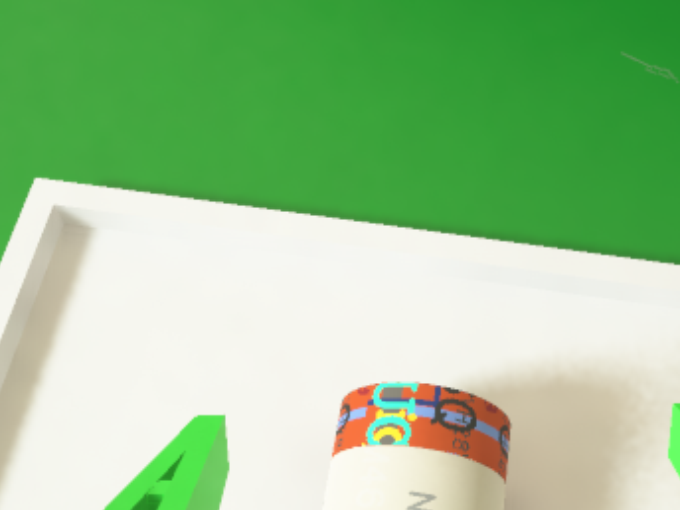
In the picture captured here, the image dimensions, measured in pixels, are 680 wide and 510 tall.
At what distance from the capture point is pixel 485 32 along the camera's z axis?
250 millimetres

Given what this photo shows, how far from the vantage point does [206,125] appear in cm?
23.7

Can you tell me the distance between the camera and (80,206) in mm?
212

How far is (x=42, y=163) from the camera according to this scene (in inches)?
9.17

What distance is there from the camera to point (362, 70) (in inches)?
9.64

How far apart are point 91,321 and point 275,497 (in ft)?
0.194

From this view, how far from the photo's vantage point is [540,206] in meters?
0.220

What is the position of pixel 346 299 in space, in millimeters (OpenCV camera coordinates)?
(2, 10, 206)

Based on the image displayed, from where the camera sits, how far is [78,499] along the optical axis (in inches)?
7.27

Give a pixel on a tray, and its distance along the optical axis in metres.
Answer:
(277, 352), 0.200 metres

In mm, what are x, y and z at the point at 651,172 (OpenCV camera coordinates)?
(78, -20, 224)

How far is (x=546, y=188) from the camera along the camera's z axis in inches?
8.78
